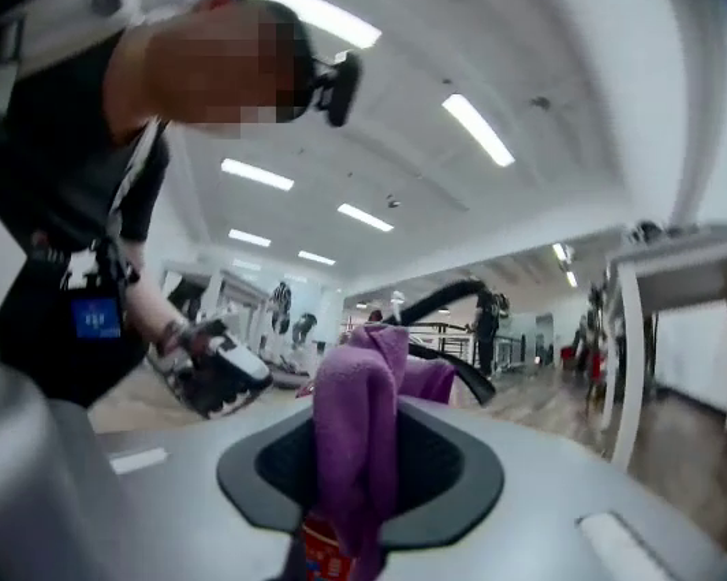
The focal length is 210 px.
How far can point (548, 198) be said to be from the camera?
2.610 meters

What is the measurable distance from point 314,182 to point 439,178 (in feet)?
8.168

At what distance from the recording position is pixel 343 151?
3.201 metres

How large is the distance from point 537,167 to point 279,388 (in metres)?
4.377

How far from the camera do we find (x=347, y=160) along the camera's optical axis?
342.2 cm

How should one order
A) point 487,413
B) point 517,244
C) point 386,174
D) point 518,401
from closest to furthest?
point 487,413 < point 518,401 < point 517,244 < point 386,174

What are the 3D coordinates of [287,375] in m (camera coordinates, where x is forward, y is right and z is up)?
(1.391, -0.551, -0.612)

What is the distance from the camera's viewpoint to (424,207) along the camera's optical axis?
13.887ft

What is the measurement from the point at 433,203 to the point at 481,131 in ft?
7.244

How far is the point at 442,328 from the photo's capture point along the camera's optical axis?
4.097 meters

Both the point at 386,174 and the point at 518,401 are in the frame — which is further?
the point at 386,174

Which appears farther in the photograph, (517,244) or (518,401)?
(517,244)

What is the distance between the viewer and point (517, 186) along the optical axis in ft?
9.919

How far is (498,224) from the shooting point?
11.129 ft

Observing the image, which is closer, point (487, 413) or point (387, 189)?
point (487, 413)

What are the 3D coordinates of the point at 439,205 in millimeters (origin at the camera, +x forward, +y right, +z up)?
(4093, 1600, 1803)

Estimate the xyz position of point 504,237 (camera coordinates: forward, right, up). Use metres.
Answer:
(3.233, 2.517, 0.966)

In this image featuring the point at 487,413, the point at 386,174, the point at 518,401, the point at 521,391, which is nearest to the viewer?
the point at 487,413

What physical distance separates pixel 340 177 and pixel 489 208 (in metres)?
3.031

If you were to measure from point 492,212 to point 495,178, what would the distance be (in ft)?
2.368

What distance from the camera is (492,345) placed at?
3.054 meters

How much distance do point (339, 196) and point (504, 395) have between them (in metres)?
4.615

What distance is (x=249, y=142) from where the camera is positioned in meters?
3.000
